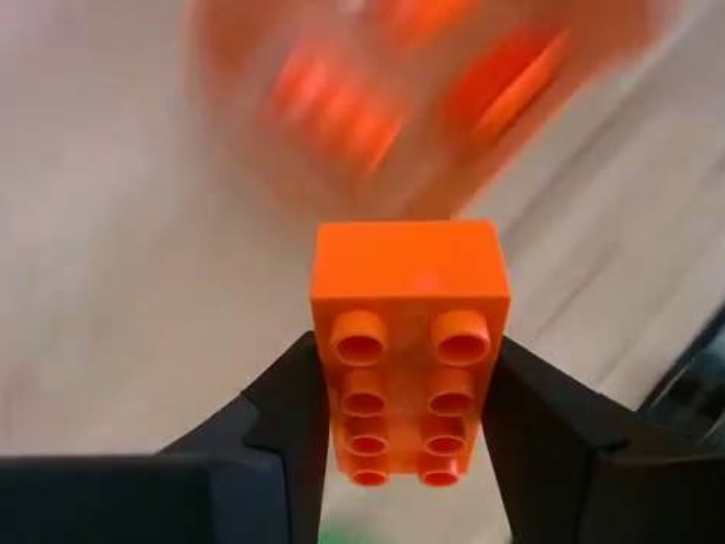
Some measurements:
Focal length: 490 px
larger camera distance the orange block at [408, 340] or the spot at pixel [106, 61]: The spot at pixel [106, 61].
depth order the spot at pixel [97, 222] vs the spot at pixel [601, 247] - farther: The spot at pixel [601, 247].
depth to the spot at pixel [532, 212]: 294mm.
the spot at pixel [382, 500] range from camera: 291mm.
the spot at pixel [499, 50] camera distance: 255mm.
lens-to-spot at pixel [224, 82] distance: 226mm.
the spot at pixel [382, 500] → the spot at pixel [532, 212] length: 195mm.
range the orange block at [408, 340] to the spot at pixel [601, 247]: 279mm.
